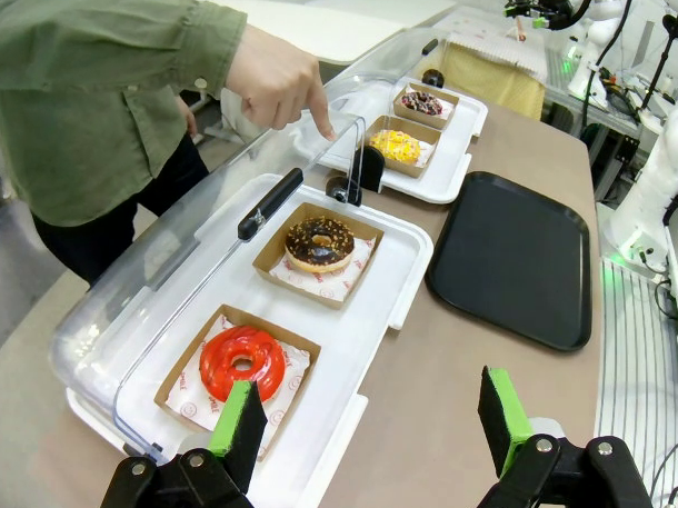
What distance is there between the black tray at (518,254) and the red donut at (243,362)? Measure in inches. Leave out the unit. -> 17.8
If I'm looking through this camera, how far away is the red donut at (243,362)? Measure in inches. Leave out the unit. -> 16.3
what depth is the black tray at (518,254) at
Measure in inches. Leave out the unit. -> 23.9
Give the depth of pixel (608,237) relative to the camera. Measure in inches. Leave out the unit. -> 33.3
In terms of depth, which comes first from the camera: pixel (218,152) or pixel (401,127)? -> pixel (401,127)
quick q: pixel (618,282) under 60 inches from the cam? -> yes
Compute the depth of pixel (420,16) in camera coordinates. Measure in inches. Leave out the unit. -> 66.9
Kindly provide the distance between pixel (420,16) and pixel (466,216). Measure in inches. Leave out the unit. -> 60.0
